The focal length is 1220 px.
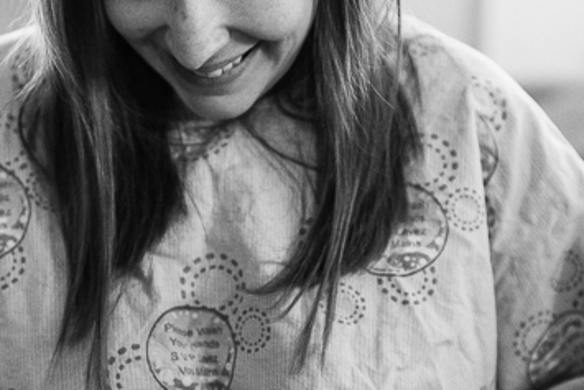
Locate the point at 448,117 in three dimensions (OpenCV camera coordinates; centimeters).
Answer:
(12, -6, 97)

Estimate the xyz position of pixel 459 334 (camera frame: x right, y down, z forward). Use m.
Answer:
(0.13, 0.11, 0.94)

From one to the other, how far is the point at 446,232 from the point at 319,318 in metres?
0.12

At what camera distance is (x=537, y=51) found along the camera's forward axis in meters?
2.56

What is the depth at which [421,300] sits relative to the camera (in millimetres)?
927

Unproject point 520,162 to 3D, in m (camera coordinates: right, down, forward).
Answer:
(0.18, -0.03, 0.97)

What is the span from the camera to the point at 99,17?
95 centimetres

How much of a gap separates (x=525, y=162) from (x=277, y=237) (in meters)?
0.21

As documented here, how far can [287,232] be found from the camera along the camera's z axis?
3.09ft

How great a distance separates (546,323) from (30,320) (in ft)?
1.33

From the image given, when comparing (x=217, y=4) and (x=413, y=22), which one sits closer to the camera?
(x=217, y=4)

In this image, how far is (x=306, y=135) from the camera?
38.0 inches

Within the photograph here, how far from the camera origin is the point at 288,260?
930mm

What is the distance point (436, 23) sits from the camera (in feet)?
8.07

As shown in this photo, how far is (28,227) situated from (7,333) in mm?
84

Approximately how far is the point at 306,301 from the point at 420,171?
0.14 m

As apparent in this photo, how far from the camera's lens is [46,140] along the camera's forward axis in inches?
38.3

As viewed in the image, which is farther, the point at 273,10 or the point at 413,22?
the point at 413,22

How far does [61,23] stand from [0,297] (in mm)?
213

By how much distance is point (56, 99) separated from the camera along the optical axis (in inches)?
38.4
